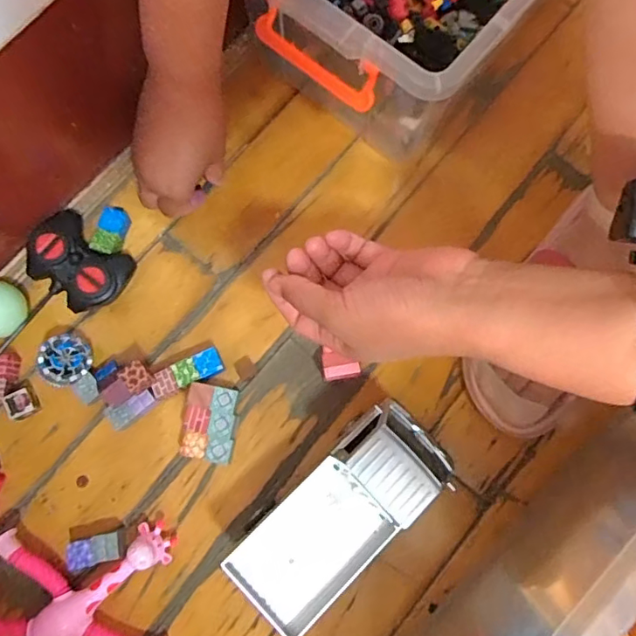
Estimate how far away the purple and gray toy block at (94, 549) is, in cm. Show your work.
Edge pixels: (65, 560), (124, 544)
True size ≈ 5.0 cm
Size in pixels = √((124 - 65)² + (560 - 544)²) = 61 px
Focal length ≈ 550 px
Distance from the camera = focal length × true size / size in pixels = 550 × 5.0 / 61 = 45.1 cm
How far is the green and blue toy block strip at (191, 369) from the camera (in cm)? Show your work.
Edge pixels: (150, 389), (221, 357)
True size ≈ 6.7 cm
Size in pixels = √((221 - 150)² + (389 - 357)²) = 78 px
Distance from the camera = focal length × true size / size in pixels = 550 × 6.7 / 78 = 47.2 cm
